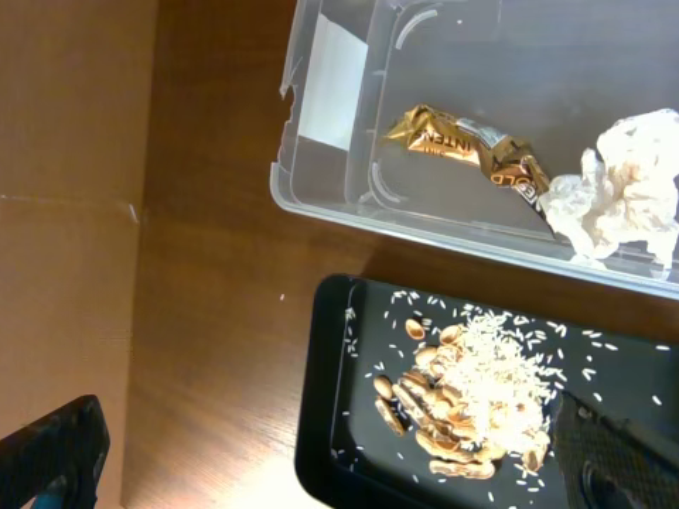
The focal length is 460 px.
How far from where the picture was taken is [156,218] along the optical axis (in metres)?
0.531

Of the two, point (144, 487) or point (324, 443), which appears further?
point (144, 487)

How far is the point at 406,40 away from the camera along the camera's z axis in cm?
35.9

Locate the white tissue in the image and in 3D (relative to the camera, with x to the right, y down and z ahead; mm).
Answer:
[630,185], at (158, -37, 251)

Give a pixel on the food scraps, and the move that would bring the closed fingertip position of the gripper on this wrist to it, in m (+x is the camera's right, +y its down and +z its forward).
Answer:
(467, 403), offset (0.095, 0.074, 0.237)

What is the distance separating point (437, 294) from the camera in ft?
1.163

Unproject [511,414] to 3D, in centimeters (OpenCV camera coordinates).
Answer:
(11.9, 11.2, 31.9)

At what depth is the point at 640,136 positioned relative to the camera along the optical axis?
0.250 meters

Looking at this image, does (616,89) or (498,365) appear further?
(498,365)

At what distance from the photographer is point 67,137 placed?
0.461 m

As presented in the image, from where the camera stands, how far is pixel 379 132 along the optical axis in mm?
370

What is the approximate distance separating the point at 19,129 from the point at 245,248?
0.237 metres

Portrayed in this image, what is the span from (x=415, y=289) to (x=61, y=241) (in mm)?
371

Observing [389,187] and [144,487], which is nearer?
[389,187]

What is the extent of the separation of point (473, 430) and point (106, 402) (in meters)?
0.448

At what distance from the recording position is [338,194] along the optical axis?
0.363 m

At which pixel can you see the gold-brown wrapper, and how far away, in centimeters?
[467, 146], 32.1 centimeters

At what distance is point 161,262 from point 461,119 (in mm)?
375

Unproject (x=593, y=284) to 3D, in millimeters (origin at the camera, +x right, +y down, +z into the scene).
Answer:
(166, 20, 301)

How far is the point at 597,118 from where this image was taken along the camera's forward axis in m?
0.293
